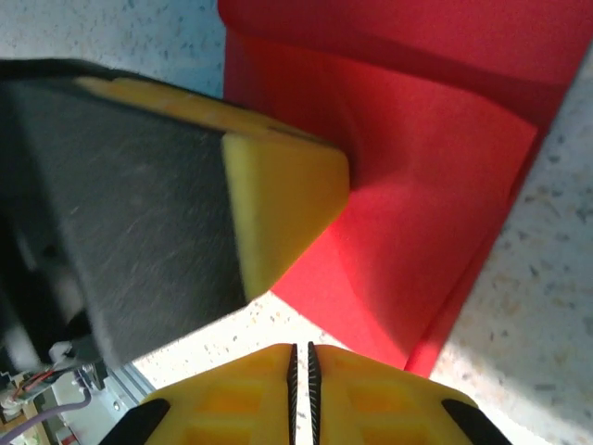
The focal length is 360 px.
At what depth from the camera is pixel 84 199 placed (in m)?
0.063

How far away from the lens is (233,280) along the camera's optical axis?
73 millimetres

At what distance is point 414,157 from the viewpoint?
0.087 metres

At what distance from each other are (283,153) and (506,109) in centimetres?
4.5

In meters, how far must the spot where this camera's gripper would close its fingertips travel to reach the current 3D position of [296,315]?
0.043

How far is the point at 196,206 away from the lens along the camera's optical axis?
0.066 meters

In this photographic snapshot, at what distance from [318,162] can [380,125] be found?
21 millimetres

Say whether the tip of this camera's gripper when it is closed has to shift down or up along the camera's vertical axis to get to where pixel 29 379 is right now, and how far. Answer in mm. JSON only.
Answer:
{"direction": "down", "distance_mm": 127}

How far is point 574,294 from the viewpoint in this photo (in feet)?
0.240

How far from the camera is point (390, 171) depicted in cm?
9.2

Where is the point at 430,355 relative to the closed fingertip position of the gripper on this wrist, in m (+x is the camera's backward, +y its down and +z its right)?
(-0.008, 0.001, 0.036)

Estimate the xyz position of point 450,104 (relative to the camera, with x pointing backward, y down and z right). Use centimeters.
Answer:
(-7.8, -2.6, 3.3)

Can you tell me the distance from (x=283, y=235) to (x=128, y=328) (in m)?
0.037

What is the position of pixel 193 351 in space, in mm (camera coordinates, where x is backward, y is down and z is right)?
(-210, 73, -61)

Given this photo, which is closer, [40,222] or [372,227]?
[40,222]

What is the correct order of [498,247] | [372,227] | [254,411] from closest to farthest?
[254,411] → [498,247] → [372,227]

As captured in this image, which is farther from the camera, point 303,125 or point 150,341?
point 303,125

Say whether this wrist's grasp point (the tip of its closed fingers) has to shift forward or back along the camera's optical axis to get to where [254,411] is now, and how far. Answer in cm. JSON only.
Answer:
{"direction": "back", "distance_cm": 3.3}

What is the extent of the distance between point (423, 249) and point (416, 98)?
3.7 centimetres

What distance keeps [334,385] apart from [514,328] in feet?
0.155

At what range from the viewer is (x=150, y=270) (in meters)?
0.070

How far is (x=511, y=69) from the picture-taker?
0.225 ft

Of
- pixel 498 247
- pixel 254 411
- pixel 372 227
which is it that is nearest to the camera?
pixel 254 411

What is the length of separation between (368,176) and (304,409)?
0.105 meters

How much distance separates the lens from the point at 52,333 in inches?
3.28

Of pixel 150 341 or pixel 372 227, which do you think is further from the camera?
pixel 372 227

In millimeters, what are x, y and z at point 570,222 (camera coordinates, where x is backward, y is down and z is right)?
(-70, -1, 53)
